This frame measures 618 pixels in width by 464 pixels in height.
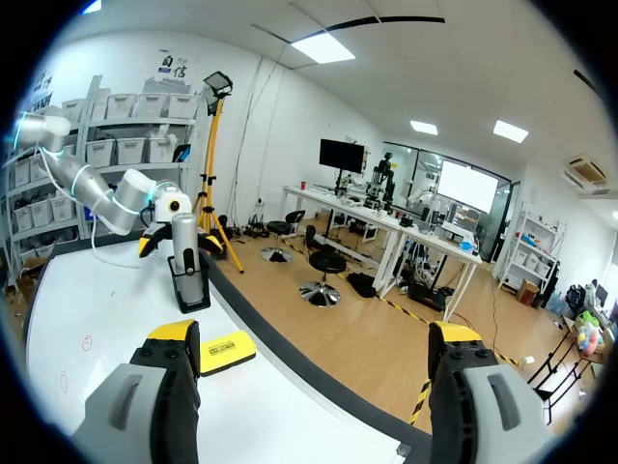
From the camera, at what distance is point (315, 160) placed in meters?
3.576

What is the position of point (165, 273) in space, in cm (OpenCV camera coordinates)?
(-39.4, 9.6, 43.0)

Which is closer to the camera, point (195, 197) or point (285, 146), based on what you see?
point (195, 197)

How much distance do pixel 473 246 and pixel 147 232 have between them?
2.033 m

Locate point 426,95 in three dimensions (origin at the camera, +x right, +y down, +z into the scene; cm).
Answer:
(178.3, -224.8, 228.8)

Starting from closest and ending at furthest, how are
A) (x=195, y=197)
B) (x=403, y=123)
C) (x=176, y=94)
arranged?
(x=176, y=94)
(x=195, y=197)
(x=403, y=123)

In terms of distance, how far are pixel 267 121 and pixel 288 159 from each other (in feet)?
2.399

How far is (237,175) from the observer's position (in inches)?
99.44

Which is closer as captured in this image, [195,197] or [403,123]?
[195,197]

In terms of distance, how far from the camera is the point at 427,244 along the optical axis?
1.508 metres

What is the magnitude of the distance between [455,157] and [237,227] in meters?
5.497

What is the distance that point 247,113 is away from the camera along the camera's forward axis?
226.3cm

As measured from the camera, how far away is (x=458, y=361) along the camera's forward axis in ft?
0.167

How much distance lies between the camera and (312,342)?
126.6 centimetres

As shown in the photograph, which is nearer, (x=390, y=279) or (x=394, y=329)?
(x=394, y=329)

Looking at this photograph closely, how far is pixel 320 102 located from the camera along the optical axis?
3131mm

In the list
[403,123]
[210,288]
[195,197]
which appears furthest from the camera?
[403,123]

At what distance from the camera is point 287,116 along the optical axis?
108.45 inches

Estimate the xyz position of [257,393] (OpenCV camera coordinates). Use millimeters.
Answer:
(-85, 234, 228)

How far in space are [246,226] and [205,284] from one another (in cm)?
265.3

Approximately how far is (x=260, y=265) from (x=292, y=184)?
5.666 feet

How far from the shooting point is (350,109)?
12.456 ft

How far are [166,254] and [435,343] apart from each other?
671mm
